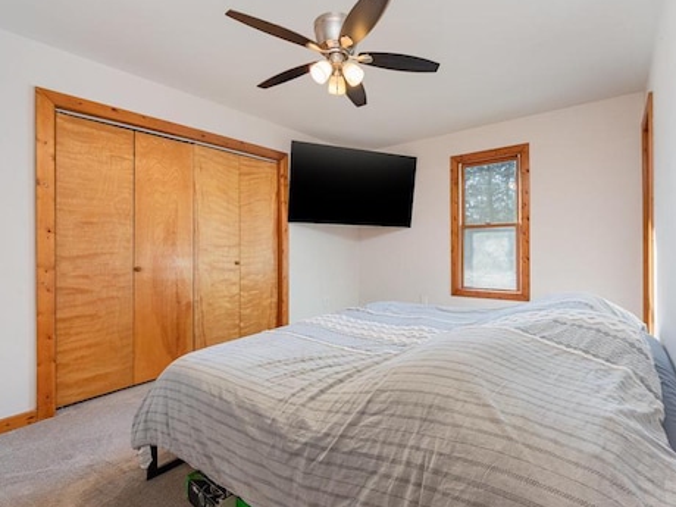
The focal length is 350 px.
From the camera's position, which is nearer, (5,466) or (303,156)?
(5,466)

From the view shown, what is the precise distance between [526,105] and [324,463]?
3502mm

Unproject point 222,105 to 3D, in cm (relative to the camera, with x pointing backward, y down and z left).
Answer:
(-372, -146, 108)

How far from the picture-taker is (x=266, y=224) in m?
4.14

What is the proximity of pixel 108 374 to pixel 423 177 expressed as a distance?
369 cm

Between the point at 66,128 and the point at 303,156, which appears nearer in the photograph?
the point at 66,128

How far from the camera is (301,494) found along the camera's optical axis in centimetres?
109

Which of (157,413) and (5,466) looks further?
(5,466)

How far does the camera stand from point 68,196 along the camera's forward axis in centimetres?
293

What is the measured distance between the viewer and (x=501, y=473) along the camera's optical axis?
72 centimetres

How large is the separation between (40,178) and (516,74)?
3.55 m

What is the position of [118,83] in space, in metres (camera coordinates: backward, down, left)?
(-3.14, -1.35, 1.70)

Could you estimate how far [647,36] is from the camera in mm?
2044

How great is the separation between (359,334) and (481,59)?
2.15m

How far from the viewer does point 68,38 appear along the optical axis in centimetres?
272

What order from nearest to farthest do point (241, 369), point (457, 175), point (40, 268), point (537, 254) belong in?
point (241, 369), point (40, 268), point (537, 254), point (457, 175)

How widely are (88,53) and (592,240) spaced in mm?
4418

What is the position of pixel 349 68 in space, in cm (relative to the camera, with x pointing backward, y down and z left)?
(-193, -99, -8)

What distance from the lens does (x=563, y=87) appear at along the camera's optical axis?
281 cm

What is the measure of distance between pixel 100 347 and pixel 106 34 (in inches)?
89.0

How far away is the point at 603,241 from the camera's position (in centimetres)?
300

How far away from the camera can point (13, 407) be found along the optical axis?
2650mm

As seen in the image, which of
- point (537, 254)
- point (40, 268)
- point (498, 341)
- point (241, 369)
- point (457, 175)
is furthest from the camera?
point (457, 175)
